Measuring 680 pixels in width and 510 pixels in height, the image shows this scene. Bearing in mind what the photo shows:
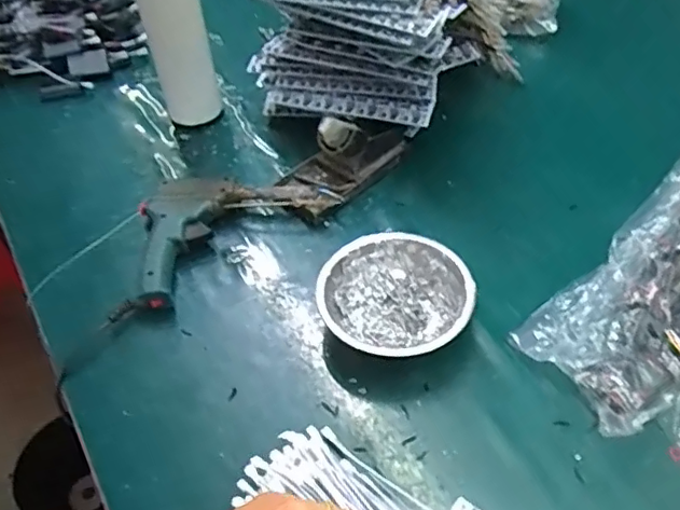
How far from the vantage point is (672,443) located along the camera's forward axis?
0.474m

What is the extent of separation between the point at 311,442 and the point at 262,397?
67 mm

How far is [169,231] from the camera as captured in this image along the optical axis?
621 mm

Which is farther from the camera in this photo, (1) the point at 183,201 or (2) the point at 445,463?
(1) the point at 183,201

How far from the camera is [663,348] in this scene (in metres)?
0.509

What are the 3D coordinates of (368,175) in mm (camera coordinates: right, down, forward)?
(30, -85, 674)

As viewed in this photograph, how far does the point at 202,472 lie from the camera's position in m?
0.478

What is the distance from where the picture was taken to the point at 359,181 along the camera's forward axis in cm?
67.0

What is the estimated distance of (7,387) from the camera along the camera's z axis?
127.0 cm

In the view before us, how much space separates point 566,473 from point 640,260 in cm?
19.8

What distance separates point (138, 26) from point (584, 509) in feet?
2.754

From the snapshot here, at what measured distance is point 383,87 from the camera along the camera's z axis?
0.685m

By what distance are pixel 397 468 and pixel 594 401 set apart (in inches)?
6.34

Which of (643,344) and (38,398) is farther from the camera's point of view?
(38,398)

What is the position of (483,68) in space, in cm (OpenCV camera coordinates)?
(17.9, -23.3, 78.9)

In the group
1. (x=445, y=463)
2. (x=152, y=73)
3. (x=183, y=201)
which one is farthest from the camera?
(x=152, y=73)

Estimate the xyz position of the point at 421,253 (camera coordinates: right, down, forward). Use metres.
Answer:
(0.075, -0.001, 0.582)

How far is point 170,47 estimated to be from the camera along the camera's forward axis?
102.6 centimetres

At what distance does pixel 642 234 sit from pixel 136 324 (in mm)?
467

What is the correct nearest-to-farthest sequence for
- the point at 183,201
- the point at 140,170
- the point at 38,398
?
the point at 183,201, the point at 140,170, the point at 38,398

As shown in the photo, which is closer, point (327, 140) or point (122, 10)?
point (327, 140)

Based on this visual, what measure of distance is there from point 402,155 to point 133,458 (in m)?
0.401

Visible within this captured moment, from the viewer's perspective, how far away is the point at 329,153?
661 mm
